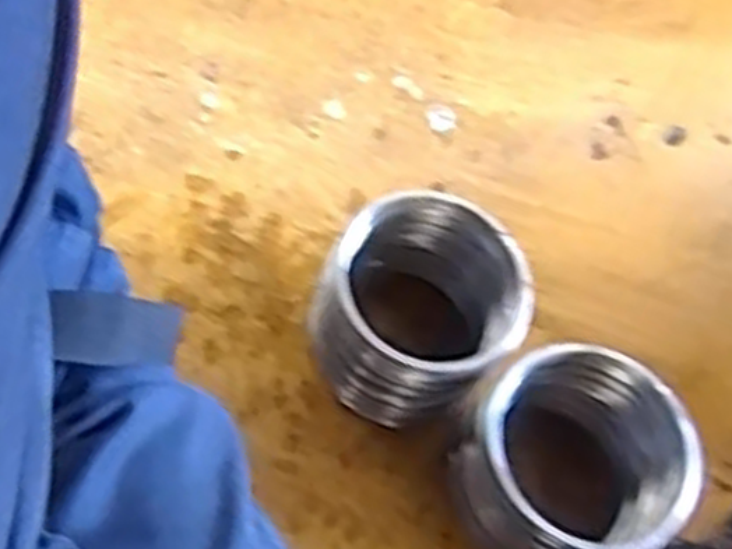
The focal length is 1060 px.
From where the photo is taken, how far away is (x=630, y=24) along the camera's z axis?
119.8cm

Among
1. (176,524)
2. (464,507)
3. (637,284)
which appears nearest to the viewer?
(176,524)

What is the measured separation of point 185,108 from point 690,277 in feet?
1.740

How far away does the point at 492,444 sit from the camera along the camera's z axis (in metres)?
0.821

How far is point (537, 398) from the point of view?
3.206 feet

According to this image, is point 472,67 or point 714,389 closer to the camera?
point 714,389

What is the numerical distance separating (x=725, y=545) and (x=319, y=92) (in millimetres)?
571

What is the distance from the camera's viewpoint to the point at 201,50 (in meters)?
1.099

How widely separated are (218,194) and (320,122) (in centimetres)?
13.5

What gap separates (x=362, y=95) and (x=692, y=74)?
1.188 ft

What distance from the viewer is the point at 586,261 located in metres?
1.064

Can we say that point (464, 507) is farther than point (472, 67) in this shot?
No

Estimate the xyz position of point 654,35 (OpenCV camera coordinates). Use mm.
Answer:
(319, -266, 1195)

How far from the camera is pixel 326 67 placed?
3.707 feet

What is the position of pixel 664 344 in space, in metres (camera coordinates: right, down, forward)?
(0.280, 0.065, 1.041)

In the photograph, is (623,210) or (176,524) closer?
(176,524)

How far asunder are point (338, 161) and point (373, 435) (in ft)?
0.941

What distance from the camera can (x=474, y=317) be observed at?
0.965m

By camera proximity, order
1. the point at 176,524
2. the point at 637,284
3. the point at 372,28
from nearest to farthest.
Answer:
1. the point at 176,524
2. the point at 637,284
3. the point at 372,28

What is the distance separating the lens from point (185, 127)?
106.5 cm

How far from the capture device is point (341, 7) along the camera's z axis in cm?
117.0

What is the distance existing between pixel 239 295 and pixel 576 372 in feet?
1.012

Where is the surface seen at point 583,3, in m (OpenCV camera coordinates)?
(0.245, -0.307, 1.208)
